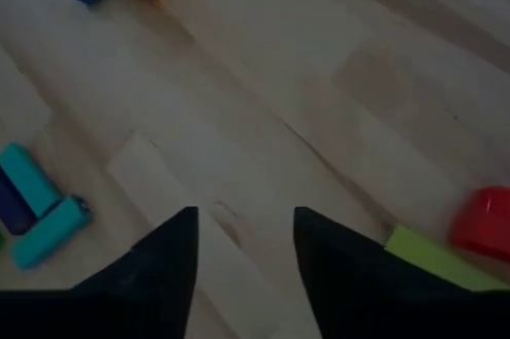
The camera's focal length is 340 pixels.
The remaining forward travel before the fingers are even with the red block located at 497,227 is 0.07 metres.
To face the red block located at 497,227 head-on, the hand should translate 0.15 metres to the right and 0.04 metres down.
